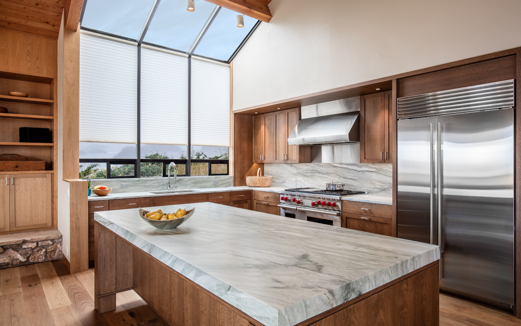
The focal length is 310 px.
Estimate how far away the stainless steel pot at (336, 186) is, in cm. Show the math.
Edges: (325, 185), (345, 185)
Physical span ≈ 27.9 cm
Span in the image = 345 − 325 = 20 px
Depth = focal length × physical span / span in the image = 310 × 27.9 / 20 = 432.4 cm
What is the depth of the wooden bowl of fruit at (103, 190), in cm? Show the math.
Edges: (92, 190), (111, 190)
Physical span ≈ 26.0 cm
Span in the image = 111 − 92 = 19 px
Depth = focal length × physical span / span in the image = 310 × 26.0 / 19 = 424.2 cm
